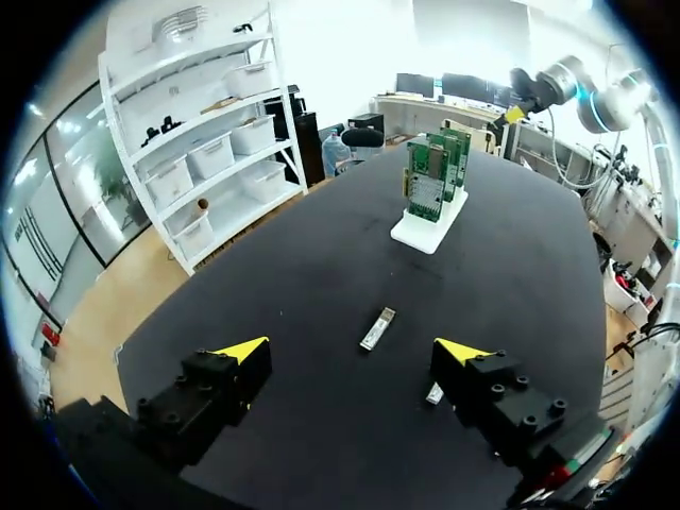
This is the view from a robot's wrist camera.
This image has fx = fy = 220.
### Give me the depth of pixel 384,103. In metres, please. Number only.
2.559

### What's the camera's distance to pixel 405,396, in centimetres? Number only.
19.5

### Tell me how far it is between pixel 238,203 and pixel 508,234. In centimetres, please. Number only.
181.4

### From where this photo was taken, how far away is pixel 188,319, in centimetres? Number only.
27.4

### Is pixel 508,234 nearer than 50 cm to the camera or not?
Yes

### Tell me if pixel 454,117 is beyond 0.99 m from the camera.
Yes

